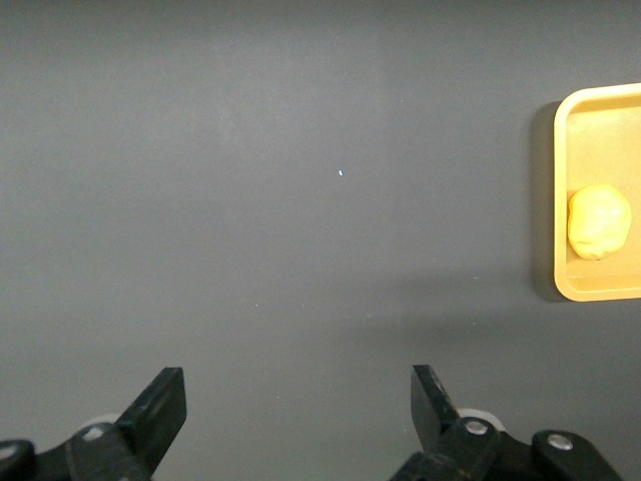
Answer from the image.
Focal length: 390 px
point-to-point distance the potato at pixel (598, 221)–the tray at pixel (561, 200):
0.05 metres
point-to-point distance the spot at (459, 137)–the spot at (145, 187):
0.43 metres
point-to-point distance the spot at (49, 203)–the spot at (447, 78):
0.57 metres
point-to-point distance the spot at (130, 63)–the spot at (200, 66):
0.10 metres
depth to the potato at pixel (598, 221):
0.45 metres
